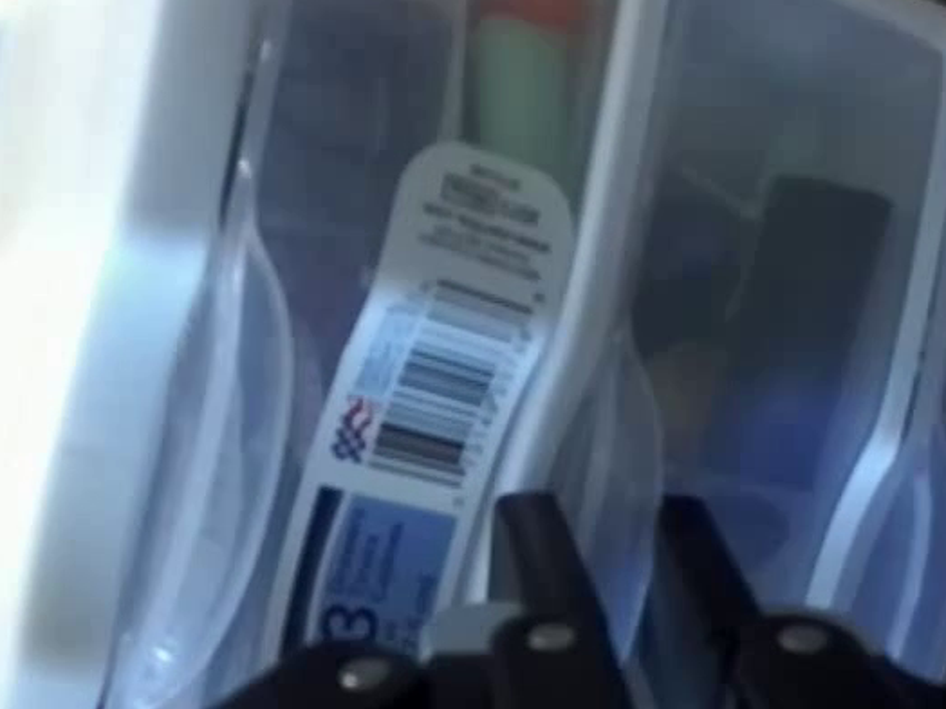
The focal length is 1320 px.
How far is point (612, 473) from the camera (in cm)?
17.3
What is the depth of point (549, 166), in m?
0.167
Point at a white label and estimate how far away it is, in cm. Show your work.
Location: (457, 320)
Edge pixels: (331, 388), (499, 445)
Span in pixels = √((499 - 331)² + (445 - 388)²) = 177 px
Physical span ≈ 2.2 cm
Depth = focal length × physical span / span in pixels = 1320 × 2.2 / 177 = 16.4 cm
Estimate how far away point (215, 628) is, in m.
0.167
